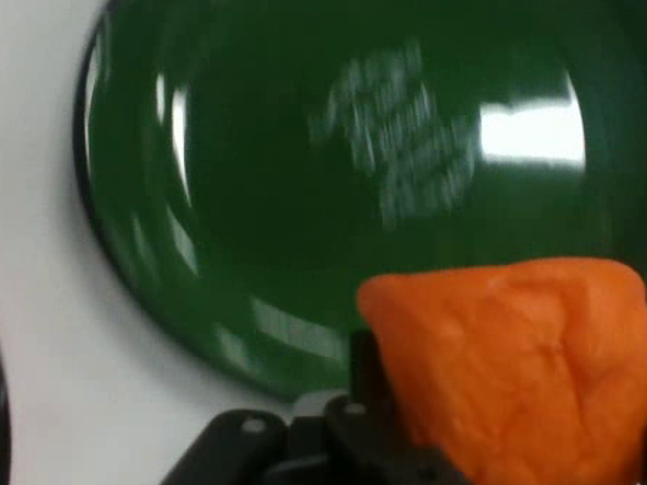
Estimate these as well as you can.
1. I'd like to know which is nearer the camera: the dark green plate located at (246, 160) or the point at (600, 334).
The point at (600, 334)
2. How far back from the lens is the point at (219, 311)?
31.5 cm
